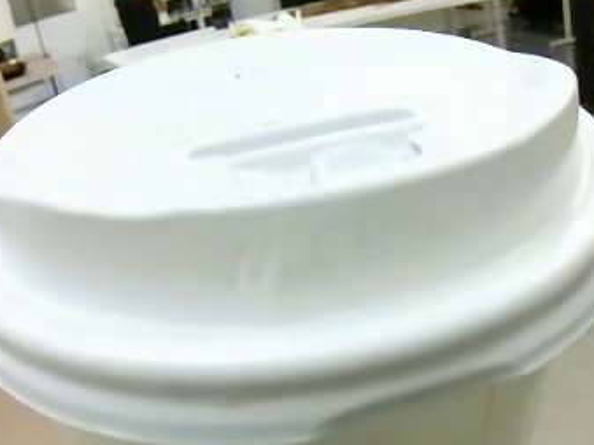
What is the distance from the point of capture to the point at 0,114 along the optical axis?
476 millimetres

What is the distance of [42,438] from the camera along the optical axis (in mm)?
316

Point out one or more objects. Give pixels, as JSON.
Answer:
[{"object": "lidded cup", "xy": [291, 323]}]

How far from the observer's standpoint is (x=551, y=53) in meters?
4.527

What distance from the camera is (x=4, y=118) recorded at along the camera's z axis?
47.9 cm
